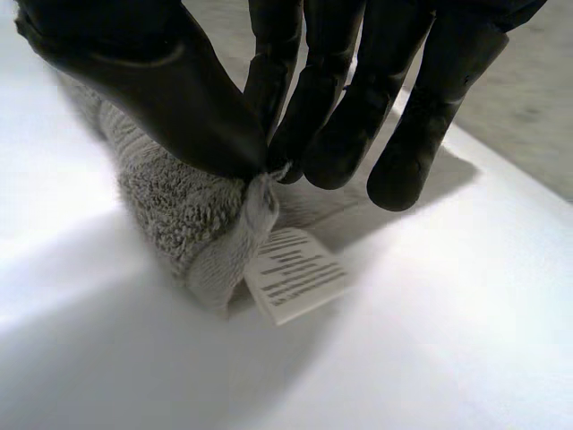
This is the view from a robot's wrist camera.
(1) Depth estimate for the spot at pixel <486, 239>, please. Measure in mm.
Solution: 266 mm.
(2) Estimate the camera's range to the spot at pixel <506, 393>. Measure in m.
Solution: 0.153 m.
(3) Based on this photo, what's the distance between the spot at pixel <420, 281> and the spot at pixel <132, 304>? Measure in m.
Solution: 0.142 m.
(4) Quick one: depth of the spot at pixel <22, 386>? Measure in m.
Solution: 0.084 m.
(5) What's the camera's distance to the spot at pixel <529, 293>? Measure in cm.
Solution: 23.4 cm.
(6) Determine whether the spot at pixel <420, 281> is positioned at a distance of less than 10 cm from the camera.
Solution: No.
